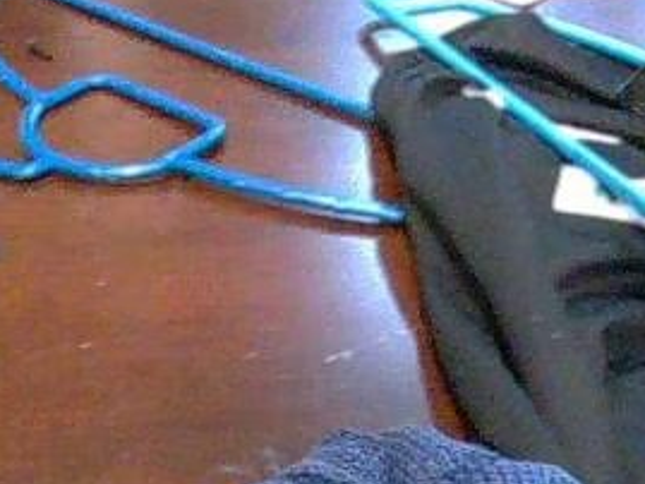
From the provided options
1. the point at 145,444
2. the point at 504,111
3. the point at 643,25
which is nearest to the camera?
the point at 145,444

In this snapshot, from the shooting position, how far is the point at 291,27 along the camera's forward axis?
0.478 metres

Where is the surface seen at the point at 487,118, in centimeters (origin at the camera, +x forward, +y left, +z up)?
(36.0, -5.9, 4.4)

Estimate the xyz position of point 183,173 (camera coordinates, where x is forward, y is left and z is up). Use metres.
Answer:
(0.374, 0.053, 0.025)

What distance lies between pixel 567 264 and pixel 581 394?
0.178ft

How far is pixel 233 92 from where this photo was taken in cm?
43.0

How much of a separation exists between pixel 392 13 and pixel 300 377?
0.221m

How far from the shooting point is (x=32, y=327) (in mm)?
306

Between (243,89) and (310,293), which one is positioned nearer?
(310,293)

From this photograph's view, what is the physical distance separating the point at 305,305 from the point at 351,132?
0.109m

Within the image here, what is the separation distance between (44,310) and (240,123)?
13.1cm

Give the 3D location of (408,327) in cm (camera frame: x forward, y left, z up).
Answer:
(30.9, -2.7, -2.7)

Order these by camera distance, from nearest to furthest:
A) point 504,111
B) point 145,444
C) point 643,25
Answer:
point 145,444, point 504,111, point 643,25

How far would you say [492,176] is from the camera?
13.09 inches

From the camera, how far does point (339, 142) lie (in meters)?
0.397

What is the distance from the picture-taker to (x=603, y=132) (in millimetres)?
365

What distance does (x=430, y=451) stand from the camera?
91mm

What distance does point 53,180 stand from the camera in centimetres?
37.3

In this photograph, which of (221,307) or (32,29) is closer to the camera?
(221,307)

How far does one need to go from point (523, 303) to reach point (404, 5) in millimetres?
228

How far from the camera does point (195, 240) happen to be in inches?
13.53

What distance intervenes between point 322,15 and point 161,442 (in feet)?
0.911

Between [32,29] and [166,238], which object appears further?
[32,29]
